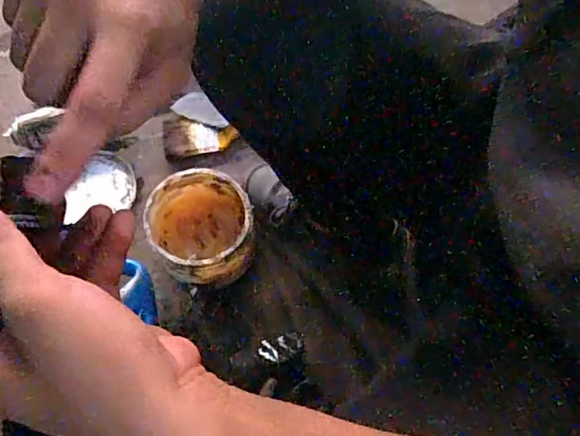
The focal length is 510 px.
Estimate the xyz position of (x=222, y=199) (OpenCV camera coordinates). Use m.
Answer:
(-0.108, -0.030, 0.815)

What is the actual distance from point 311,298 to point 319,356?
9.0 centimetres

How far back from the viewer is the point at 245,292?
79.1cm

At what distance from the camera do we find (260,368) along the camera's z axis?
76.1 cm

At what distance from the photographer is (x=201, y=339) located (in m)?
0.765

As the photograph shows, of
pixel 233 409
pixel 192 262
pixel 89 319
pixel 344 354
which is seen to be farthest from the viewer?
pixel 344 354

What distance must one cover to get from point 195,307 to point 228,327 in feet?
0.192

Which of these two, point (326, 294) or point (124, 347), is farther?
point (326, 294)

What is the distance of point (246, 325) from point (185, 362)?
22.63 inches

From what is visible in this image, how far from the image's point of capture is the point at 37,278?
19.1 centimetres

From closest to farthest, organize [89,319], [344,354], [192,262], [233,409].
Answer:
1. [89,319]
2. [233,409]
3. [192,262]
4. [344,354]

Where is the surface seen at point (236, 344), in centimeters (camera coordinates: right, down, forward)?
(-8.1, 19.2, 77.0)

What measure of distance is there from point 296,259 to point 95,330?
621mm

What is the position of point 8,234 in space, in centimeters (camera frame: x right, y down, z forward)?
(-11.1, 0.7, 19.9)

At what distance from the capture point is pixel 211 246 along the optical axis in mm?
816

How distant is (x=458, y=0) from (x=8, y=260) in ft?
3.614

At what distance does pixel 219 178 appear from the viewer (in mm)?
769

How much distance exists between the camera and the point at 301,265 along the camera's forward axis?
0.805 m

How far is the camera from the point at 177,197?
0.806 m

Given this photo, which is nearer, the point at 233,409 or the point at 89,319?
the point at 89,319

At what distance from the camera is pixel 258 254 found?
0.798 m

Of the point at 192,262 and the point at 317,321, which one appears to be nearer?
the point at 192,262

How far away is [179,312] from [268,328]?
13.7 cm
